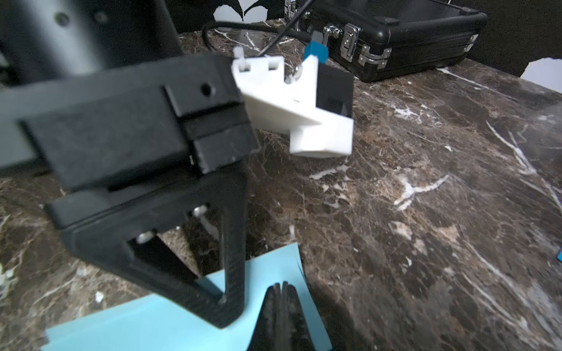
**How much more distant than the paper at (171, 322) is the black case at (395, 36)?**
14.8 cm.

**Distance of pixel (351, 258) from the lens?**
13.6 cm.

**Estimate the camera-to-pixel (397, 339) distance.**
11.0 cm.

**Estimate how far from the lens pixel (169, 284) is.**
8.4 cm.

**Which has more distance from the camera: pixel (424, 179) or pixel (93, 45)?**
Pixel (424, 179).

